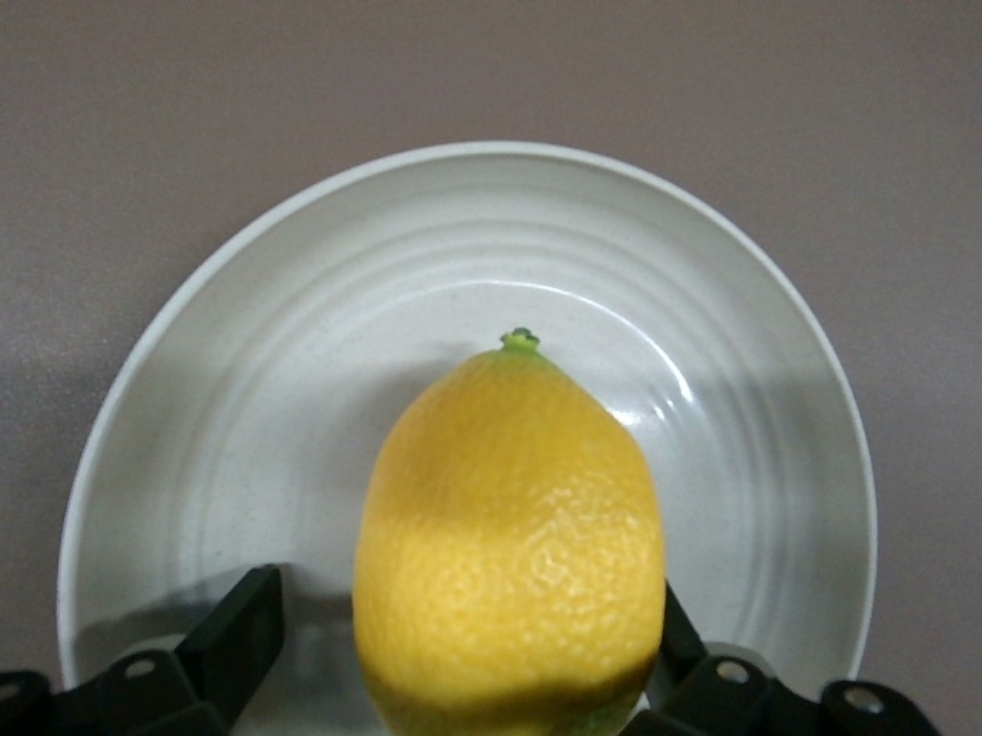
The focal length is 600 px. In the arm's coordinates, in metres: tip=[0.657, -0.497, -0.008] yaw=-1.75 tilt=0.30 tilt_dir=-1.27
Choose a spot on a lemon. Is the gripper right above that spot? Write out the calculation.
Lemon: pixel (510, 594)
Where the gripper would land: (458, 599)
Gap right in the picture ≈ -0.005 m (as if seen from straight overhead; perspective puts the point's pixel right of the landing spot)
Gap up in the picture ≈ 0.022 m
Picture right, in the arm's axes = (cos(yaw), sin(yaw)) = (cos(-1.75), sin(-1.75)) = (-0.178, -0.984)
Picture up, in the arm's axes = (-sin(yaw), cos(yaw)) = (0.984, -0.178)
Move = gap right × picture right + gap up × picture up = -0.005 × (-0.178, -0.984) + 0.022 × (0.984, -0.178) = (0.023, 0.001) m
Target = tip + move = (0.657, -0.497) + (0.023, 0.001) = (0.680, -0.496) m
Distance to move = √(0.023² + 0.001²) = 0.023 m
Lined up (within 0.02 m)? 0.023 ≥ 0.02, so no
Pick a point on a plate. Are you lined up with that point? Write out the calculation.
Plate: pixel (257, 397)
Where the gripper would land: (458, 599)
Gap right in the picture ≈ -0.050 m
Gap up in the picture ≈ 0.056 m
Picture right, in the arm's axes = (cos(yaw), sin(yaw)) = (cos(-1.75), sin(-1.75)) = (-0.178, -0.984)
Picture up, in the arm's axes = (-sin(yaw), cos(yaw)) = (0.984, -0.178)
Move = gap right × picture right + gap up × picture up = -0.050 × (-0.178, -0.984) + 0.056 × (0.984, -0.178) = (0.064, 0.039) m
Target = tip + move = (0.657, -0.497) + (0.064, 0.039) = (0.721, -0.458) m
Distance to move = √(0.064² + 0.039²) = 0.075 m
Lined up (within 0.02 m)? 0.075 ≥ 0.02, so no
